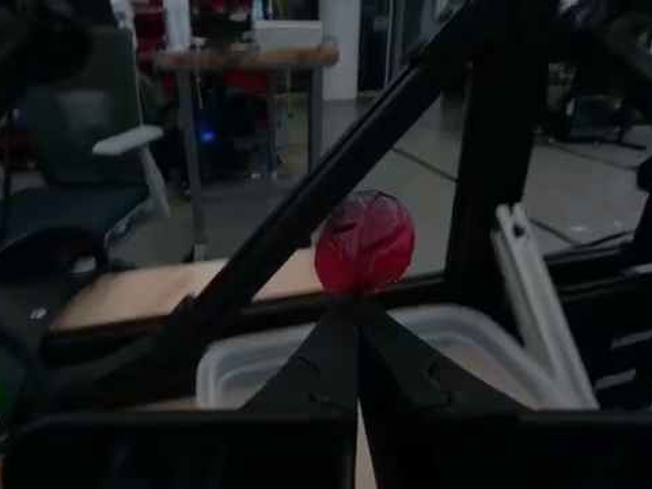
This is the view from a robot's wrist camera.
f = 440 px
Report the depth value at the small red berry at (x=366, y=243).
104 mm.

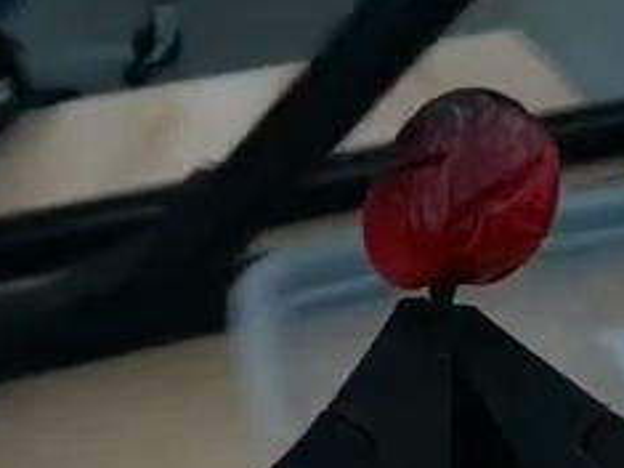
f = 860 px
Report the depth value at the surface at (x=319, y=261).
283 mm.

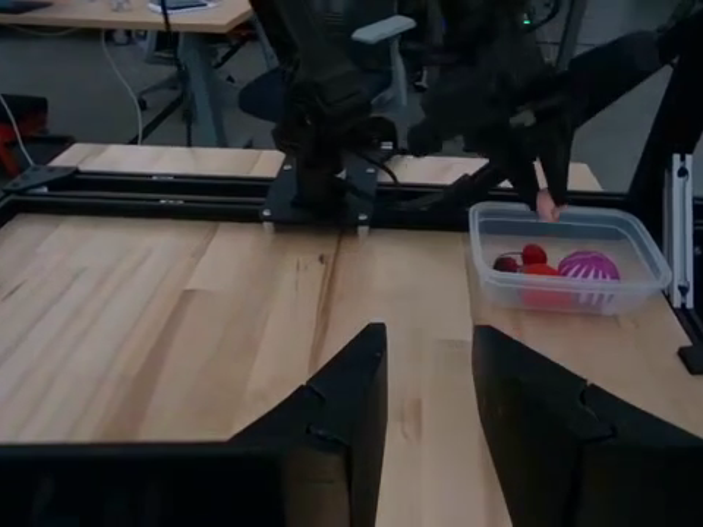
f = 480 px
Report the depth value at the purple ribbed ball at (x=589, y=270).
419 mm.

